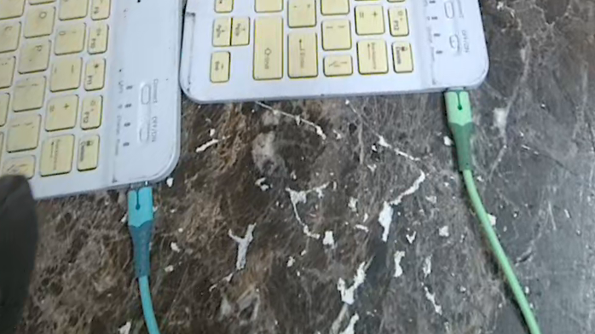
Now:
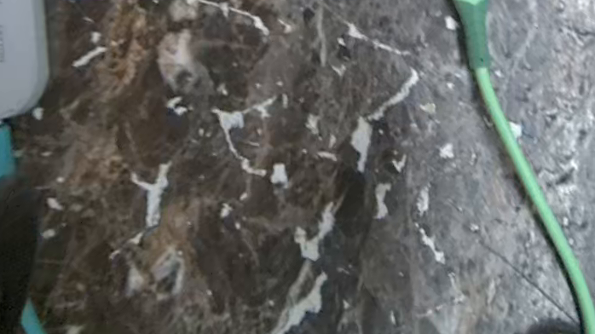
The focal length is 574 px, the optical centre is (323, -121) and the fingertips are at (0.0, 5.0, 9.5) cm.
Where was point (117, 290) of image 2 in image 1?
[212, 314]
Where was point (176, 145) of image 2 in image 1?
[260, 211]
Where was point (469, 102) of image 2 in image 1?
[459, 197]
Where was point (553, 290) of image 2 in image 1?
out of view
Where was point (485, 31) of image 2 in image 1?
[470, 147]
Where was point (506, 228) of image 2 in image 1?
[485, 291]
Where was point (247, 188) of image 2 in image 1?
[306, 247]
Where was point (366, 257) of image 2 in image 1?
[387, 305]
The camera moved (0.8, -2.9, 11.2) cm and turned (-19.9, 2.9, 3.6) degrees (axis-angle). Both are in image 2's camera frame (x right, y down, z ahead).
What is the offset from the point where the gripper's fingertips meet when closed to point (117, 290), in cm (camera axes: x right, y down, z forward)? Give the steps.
Match in image 1: (212, 314)
Lens distortion: small
Corrected for the turn = (212, 314) rotated by (19.9, -2.9, -3.6) degrees = (220, 65)
Disparity in y = 65 - 290 = -225 px
Pixels from centre = 65 - (-121) = 186 px
Depth = (focal length * move down - pixels from centre * move ahead) / disparity = (574 * (-2.9) - 186 * 11.2) / (-225) = (-1664.6 - 2083.2) / (-225) = -3747.8 / (-225) = 16.7 cm
Right of the camera ≈ -6.0 cm
Down from the camera ≈ 11.2 cm
From the fingertips = (right, down, depth) - fingertips = (-6.0, 11.2, 16.7) - (0.0, 5.0, 9.5) = (-6.0, 6.2, 7.2) cm
Between the fingers? no
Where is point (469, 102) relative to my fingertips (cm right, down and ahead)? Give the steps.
Match in image 1: (459, 197)
Lens distortion: small, but non-square pixels can throw off triangulation
Depth by eye ≈ 16.9 cm
Right of the camera ≈ 4.3 cm
Down from the camera ≈ 6.2 cm
From the fingertips = (right, down, depth) - fingertips = (4.3, 6.2, 16.9) - (0.0, 5.0, 9.5) = (4.3, 1.2, 7.4) cm
Between the fingers? no
